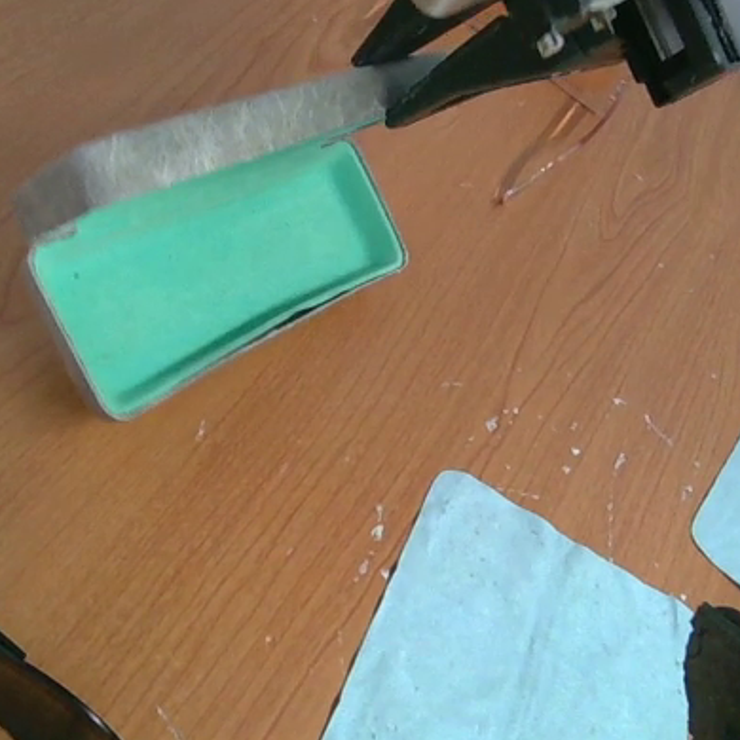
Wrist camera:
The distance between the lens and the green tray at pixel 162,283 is 0.270m.
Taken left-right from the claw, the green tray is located 0.060m to the left.
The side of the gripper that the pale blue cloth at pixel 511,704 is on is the right.
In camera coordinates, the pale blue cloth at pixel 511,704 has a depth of 0.275m.
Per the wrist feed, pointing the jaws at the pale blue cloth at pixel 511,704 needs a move down.
